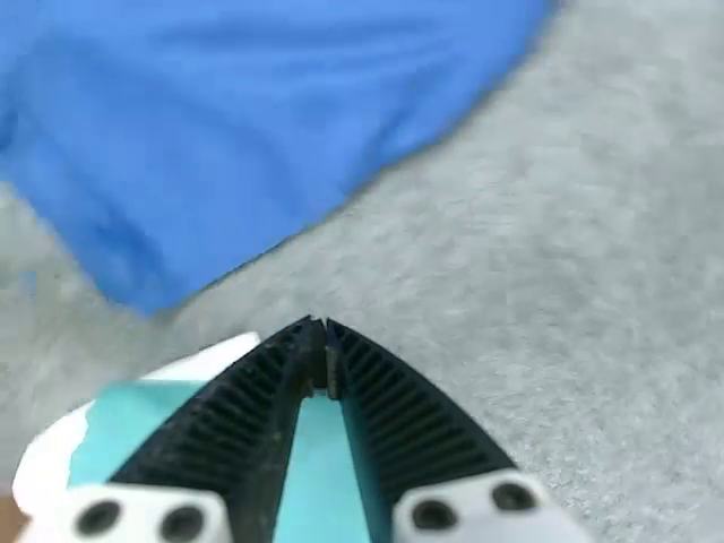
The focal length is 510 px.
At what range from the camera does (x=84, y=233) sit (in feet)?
0.716

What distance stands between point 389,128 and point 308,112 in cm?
3.3

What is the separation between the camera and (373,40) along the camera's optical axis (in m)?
0.194

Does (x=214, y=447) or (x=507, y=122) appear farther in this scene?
(x=507, y=122)

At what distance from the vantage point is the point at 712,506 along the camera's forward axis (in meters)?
0.329

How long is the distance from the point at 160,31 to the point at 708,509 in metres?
0.412

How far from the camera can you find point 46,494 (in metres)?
0.250

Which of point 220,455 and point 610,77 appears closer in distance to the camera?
point 220,455

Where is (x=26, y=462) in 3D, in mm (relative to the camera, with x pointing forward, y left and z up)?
(253, 162, -97)

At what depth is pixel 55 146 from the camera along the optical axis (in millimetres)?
202

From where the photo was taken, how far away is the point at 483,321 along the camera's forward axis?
25.5 centimetres

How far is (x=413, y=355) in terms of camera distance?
26.2 centimetres

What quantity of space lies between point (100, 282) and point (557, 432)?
251mm

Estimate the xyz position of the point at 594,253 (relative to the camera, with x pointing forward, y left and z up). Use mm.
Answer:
(242, -112, 5)

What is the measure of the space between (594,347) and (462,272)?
0.087 metres

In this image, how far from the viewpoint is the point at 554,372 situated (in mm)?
272

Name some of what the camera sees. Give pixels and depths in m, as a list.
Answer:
- teal shirt [141,420]: 0.232 m

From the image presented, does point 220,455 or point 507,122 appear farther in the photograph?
point 507,122
